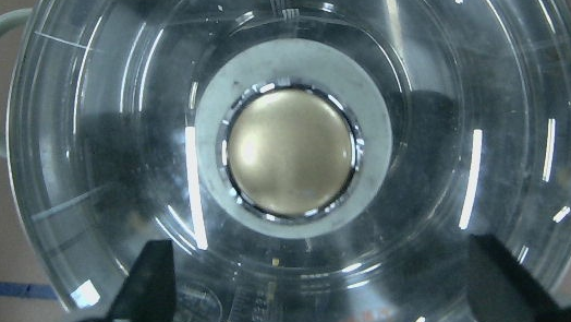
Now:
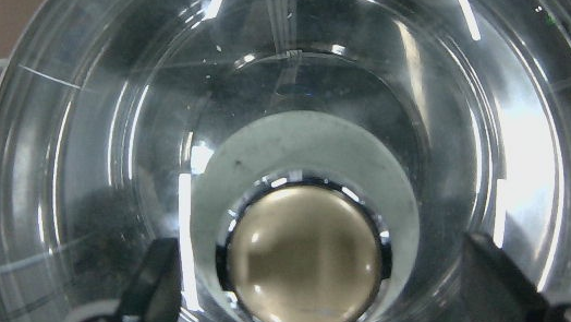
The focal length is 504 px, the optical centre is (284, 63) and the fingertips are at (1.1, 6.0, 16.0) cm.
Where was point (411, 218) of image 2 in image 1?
[384, 128]
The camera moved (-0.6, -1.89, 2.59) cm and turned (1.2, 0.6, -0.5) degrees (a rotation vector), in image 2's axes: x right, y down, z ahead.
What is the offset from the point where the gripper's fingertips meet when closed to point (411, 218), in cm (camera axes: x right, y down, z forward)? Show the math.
In image 1: (384, 128)
Lens distortion: small
With the camera's turn undone = (384, 128) rotated by (-1.2, -0.6, 0.5) degrees = (378, 139)
Parallax in y = 139 - 218 = -79 px
Pixels from centre = 139 - 63 = 76 px
Depth = (focal length * move down - pixels from centre * move ahead) / parallax = (504 * (-1.89) - 76 * 2.59) / (-79) = (-952.56 - 196.84) / (-79) = -1149.4 / (-79) = 14.5 cm
Right of the camera = (x - centre x) * depth / focal length = (411 - 284) * 14.5 / 504 = 3.7 cm
Down from the camera = (y - centre y) * depth / focal length = (218 - 63) * 14.5 / 504 = 4.5 cm
From the fingertips = (right, down, depth) - fingertips = (3.7, 4.5, 14.5) - (1.1, 6.0, 16.0) = (2.6, -1.5, -1.5) cm
Would closing now pinch that exact spot? maybe
